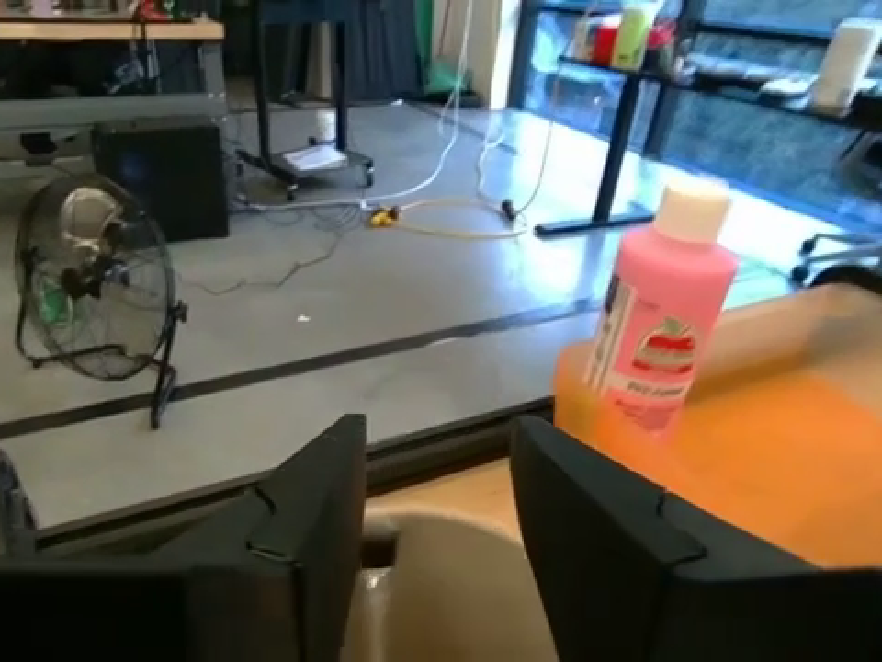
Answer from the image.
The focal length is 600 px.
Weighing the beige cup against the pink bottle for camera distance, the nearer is the beige cup.
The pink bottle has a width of 0.048 m.
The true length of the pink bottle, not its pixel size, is 0.107 m.
